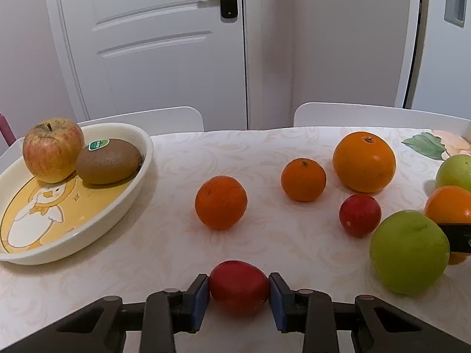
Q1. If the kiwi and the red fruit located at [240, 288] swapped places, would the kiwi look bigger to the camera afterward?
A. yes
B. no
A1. A

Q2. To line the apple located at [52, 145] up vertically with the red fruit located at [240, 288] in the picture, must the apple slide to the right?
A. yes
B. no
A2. A

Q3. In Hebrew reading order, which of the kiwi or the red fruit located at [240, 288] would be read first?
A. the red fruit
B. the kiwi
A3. A

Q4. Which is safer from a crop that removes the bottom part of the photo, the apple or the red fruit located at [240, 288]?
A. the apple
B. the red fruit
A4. A

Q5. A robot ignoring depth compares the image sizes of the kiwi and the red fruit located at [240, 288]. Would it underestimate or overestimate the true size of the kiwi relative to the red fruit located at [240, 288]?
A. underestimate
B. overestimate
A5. A

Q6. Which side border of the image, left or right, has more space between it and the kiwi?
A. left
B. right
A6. B

